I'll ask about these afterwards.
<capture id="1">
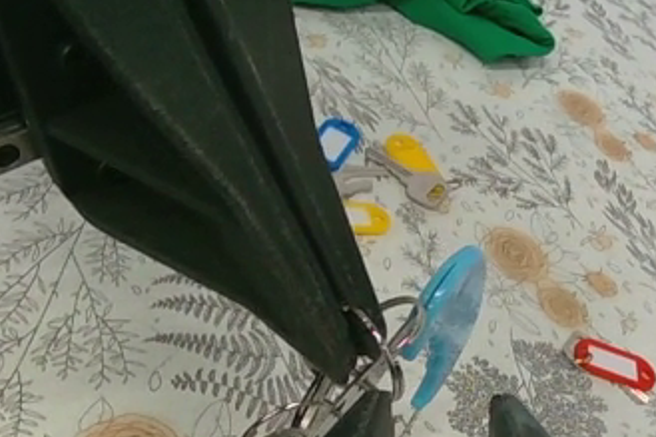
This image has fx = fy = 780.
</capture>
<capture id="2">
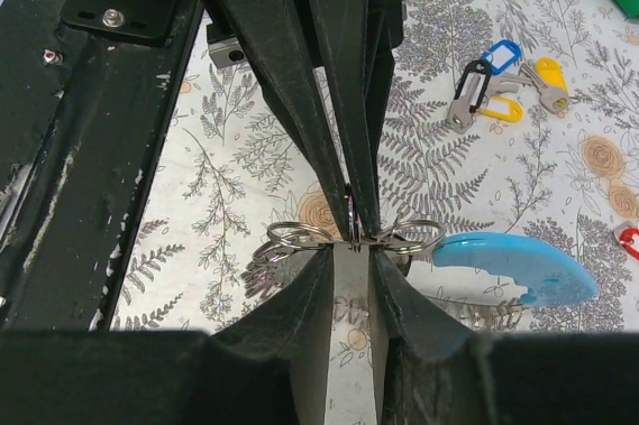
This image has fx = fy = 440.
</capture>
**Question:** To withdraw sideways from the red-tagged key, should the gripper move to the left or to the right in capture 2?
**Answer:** Left.

